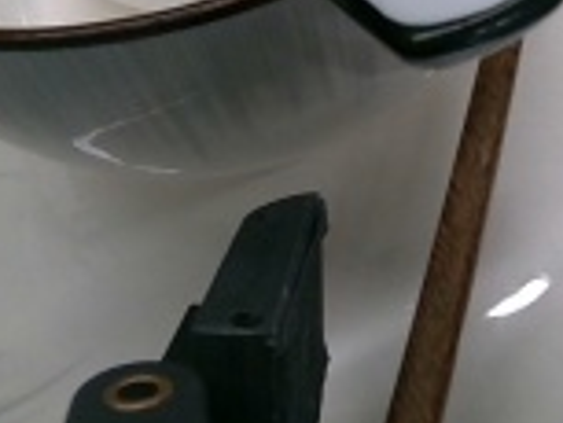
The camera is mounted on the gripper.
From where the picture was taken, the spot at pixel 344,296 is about 14 centimeters away.
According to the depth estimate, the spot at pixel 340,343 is 14 centimeters from the camera.
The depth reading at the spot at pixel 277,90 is 10 centimeters.
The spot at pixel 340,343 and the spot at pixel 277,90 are 5 centimeters apart.
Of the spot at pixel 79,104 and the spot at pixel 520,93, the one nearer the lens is the spot at pixel 79,104.
